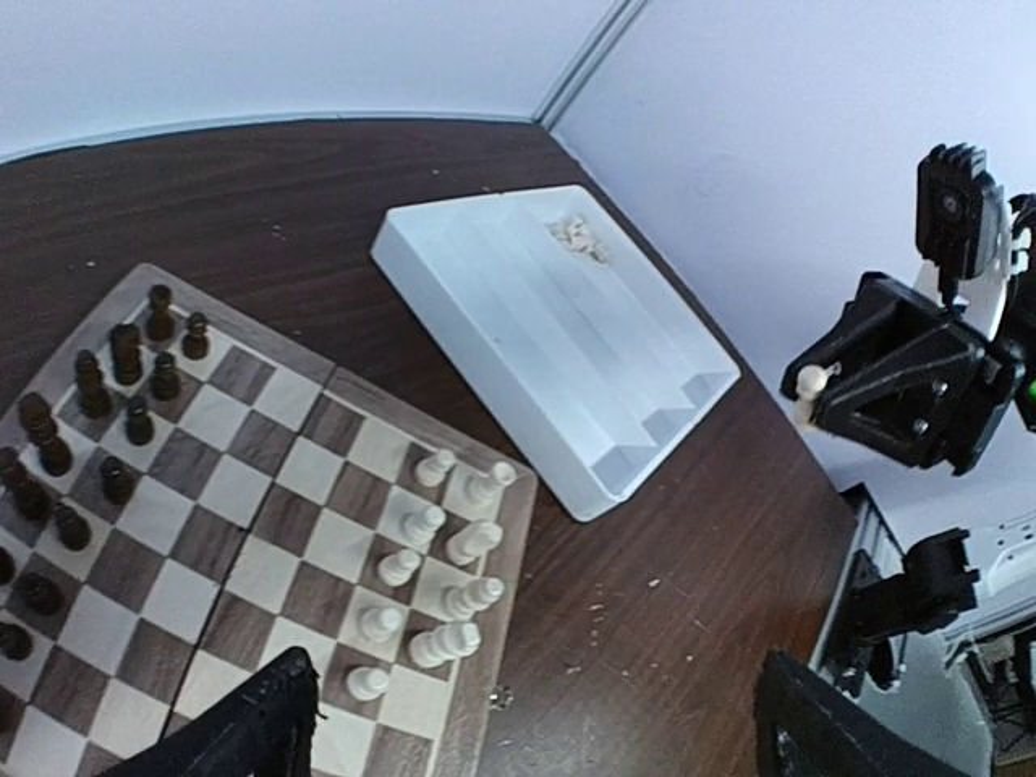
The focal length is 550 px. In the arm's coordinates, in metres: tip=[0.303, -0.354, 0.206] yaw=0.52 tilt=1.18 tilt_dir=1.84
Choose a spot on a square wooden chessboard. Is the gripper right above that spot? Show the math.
Square wooden chessboard: at (253, 533)
Spot straight below the gripper: (344, 725)
Error right in the picture ~ -0.058 m
Error up in the picture ~ 0.079 m
Picture right, in the arm's axes = (cos(yaw), sin(yaw)) = (cos(0.52), sin(0.52)) = (0.868, 0.497)
Picture up, in the arm's axes = (-sin(yaw), cos(yaw)) = (-0.497, 0.868)
Move = error right * picture right + error up * picture up = -0.058 * (0.868, 0.497) + 0.079 * (-0.497, 0.868) = (-0.090, 0.040) m
New position = tip + move = (0.303, -0.354) + (-0.090, 0.040) = (0.213, -0.314) m
Length of the move = sqrt((-0.090)**2 + 0.040**2) = 0.098 m
Lined up (within 0.02 m)? 0.098 >= 0.02, so no
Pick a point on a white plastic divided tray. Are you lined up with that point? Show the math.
White plastic divided tray: at (570, 335)
Spot straight below the gripper: (344, 725)
Error right in the picture ~ 0.139 m
Error up in the picture ~ 0.328 m
Picture right, in the arm's axes = (cos(yaw), sin(yaw)) = (cos(0.52), sin(0.52)) = (0.868, 0.497)
Picture up, in the arm's axes = (-sin(yaw), cos(yaw)) = (-0.497, 0.868)
Move = error right * picture right + error up * picture up = 0.139 * (0.868, 0.497) + 0.328 * (-0.497, 0.868) = (-0.042, 0.354) m
New position = tip + move = (0.303, -0.354) + (-0.042, 0.354) = (0.261, 0.000) m
Length of the move = sqrt((-0.042)**2 + 0.354**2) = 0.356 m
Lined up (within 0.02 m)? 0.356 >= 0.02, so no
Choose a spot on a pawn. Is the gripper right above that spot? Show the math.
Pawn: at (196, 340)
Spot straight below the gripper: (344, 725)
Error right in the picture ~ -0.121 m
Error up in the picture ~ 0.166 m
Picture right, in the arm's axes = (cos(yaw), sin(yaw)) = (cos(0.52), sin(0.52)) = (0.868, 0.497)
Picture up, in the arm's axes = (-sin(yaw), cos(yaw)) = (-0.497, 0.868)
Move = error right * picture right + error up * picture up = -0.121 * (0.868, 0.497) + 0.166 * (-0.497, 0.868) = (-0.188, 0.084) m
New position = tip + move = (0.303, -0.354) + (-0.188, 0.084) = (0.115, -0.270) m
Length of the move = sqrt((-0.188)**2 + 0.084**2) = 0.206 m
Lined up (within 0.02 m)? 0.206 >= 0.02, so no
